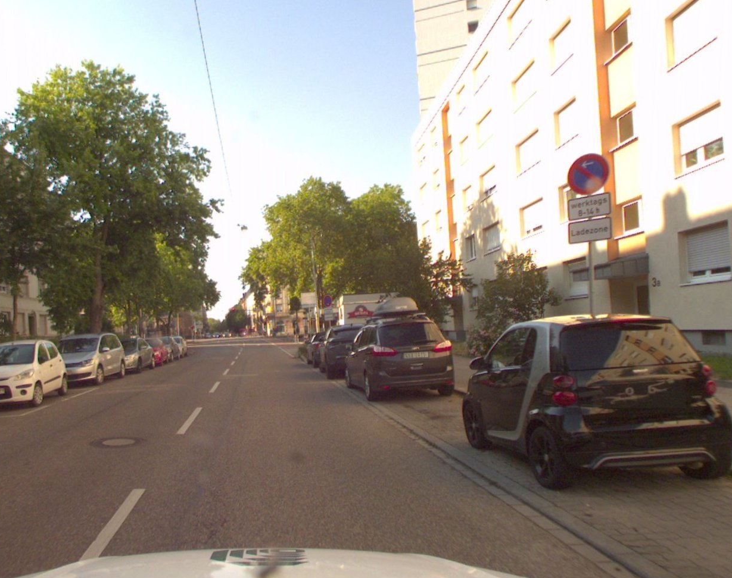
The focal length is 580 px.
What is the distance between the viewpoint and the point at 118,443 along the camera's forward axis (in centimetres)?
733

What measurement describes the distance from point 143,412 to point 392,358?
16.6 feet

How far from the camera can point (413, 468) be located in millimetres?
6298

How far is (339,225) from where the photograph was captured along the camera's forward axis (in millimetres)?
62668

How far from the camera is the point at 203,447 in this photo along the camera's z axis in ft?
23.9

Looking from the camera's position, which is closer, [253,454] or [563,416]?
[563,416]

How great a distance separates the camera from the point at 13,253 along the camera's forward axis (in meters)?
21.0

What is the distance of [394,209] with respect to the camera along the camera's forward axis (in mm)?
69783

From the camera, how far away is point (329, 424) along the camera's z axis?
927cm

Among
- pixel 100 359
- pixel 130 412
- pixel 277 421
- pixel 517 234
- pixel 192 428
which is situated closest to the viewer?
pixel 192 428

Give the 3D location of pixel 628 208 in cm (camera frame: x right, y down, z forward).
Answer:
(794, -243, 2055)

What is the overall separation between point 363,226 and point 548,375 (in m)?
65.1

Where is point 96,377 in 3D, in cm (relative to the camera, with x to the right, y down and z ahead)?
(-837, 269, 1657)

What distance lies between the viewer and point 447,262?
3360 centimetres

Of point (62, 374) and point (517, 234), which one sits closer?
point (62, 374)

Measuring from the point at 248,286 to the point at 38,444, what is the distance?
224 ft

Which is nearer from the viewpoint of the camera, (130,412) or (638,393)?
(638,393)

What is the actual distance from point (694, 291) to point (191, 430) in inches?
533

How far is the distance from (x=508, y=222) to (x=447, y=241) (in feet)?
34.6

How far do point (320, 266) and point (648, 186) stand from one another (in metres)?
48.3

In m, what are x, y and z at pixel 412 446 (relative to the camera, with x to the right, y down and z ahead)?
(0.53, 2.00, 7.55)

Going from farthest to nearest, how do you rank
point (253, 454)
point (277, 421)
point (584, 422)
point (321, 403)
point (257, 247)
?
point (257, 247) → point (321, 403) → point (277, 421) → point (253, 454) → point (584, 422)

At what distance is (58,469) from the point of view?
5916 millimetres
